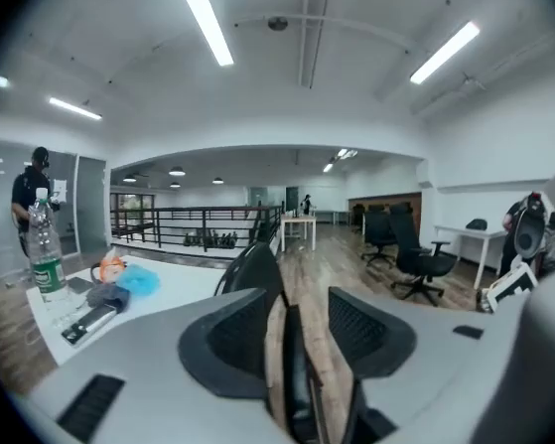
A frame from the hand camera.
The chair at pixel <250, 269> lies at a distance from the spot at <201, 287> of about 0.36 metres.
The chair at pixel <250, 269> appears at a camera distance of 0.28 metres.
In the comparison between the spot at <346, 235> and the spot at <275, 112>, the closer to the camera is the spot at <275, 112>.
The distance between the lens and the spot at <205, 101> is 2.57 metres.
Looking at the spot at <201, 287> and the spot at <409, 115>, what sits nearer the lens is the spot at <201, 287>.
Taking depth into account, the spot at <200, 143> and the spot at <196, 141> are 0.12 metres apart.
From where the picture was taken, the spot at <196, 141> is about 2.75 metres away.
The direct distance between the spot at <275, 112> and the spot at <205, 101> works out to 1.62 metres.
